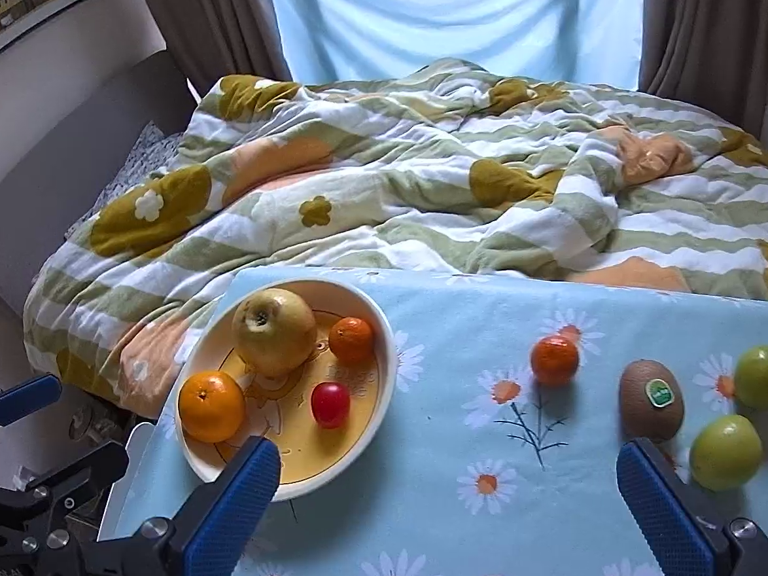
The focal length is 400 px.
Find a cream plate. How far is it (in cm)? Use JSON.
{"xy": [314, 453], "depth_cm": 28.1}
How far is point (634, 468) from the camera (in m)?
0.101
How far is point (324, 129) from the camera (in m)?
0.788
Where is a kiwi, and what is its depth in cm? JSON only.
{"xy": [649, 391], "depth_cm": 25.0}
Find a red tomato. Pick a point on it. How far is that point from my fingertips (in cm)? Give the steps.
Where the fingertips would meet: pixel (448, 440), depth ~ 12.9 cm
Red tomato: pixel (330, 400), depth ~ 28.1 cm
Ahead = object depth - fingertip depth = 28.1 - 12.9 = 15.2 cm
Right of the fingertips ~ -8.5 cm
Down from the fingertips ~ 1.5 cm
Total distance = sqrt(ahead**2 + right**2 + down**2) = sqrt(15.2**2 + (-8.5)**2 + 1.5**2) = 17.5 cm
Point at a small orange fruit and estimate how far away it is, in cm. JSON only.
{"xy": [209, 396], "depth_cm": 26.5}
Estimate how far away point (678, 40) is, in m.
0.848
